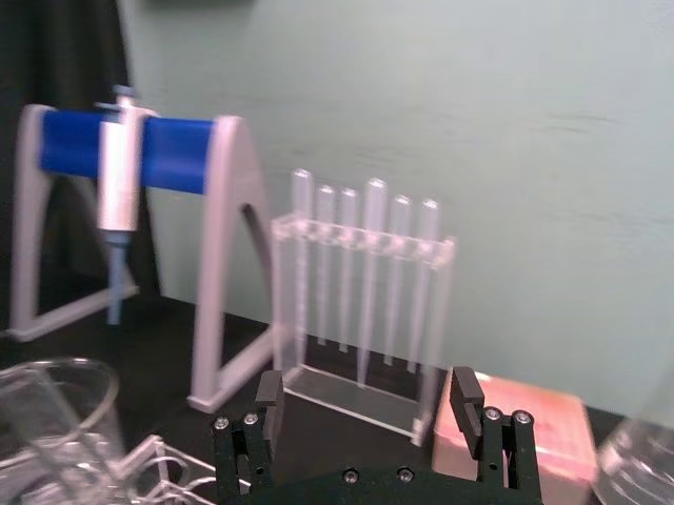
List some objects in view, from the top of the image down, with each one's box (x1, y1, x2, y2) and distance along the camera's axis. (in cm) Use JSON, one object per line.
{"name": "blue white pipette stand", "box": [9, 103, 274, 412], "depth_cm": 36.4}
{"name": "clear test tube", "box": [293, 169, 313, 365], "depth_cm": 36.3}
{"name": "clear test tube rack", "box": [272, 170, 455, 445], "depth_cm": 78.1}
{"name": "clear test tube", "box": [357, 179, 386, 387], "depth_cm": 33.0}
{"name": "clear test tube", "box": [317, 185, 335, 345], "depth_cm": 36.0}
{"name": "clear test tube", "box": [339, 188, 358, 352], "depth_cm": 35.0}
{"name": "clear test tube", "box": [384, 195, 412, 365], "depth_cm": 33.2}
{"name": "clear test tube", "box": [408, 200, 439, 372], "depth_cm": 31.5}
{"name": "glass beaker", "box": [594, 369, 674, 505], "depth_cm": 29.1}
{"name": "pink pipette tip box", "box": [433, 372, 597, 505], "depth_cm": 30.6}

